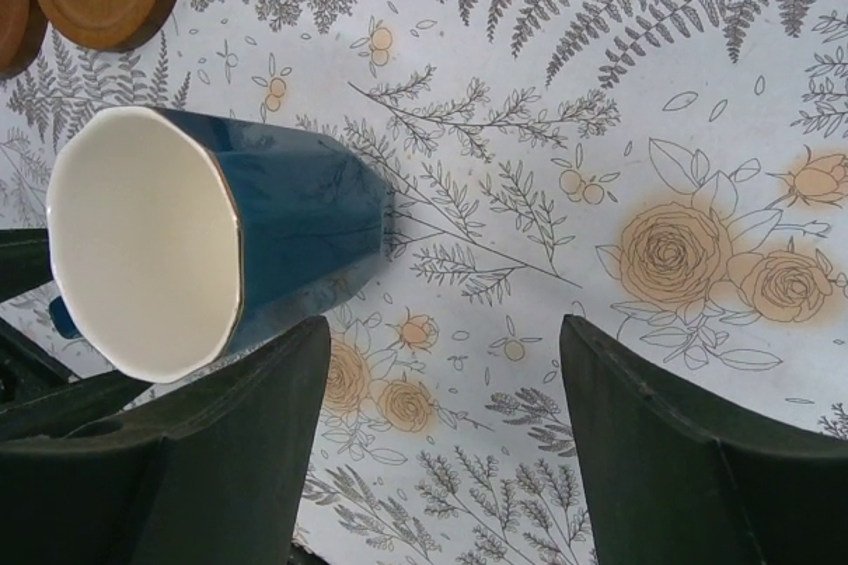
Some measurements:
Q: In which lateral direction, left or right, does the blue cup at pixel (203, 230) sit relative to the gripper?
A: Looks like left.
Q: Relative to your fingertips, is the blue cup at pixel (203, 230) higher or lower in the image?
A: The blue cup at pixel (203, 230) is higher in the image.
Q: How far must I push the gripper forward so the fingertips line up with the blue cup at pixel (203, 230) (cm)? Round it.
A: Close to 5 centimetres.
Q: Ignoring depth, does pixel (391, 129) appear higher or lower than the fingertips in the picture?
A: In the picture, pixel (391, 129) appears higher than the fingertips.
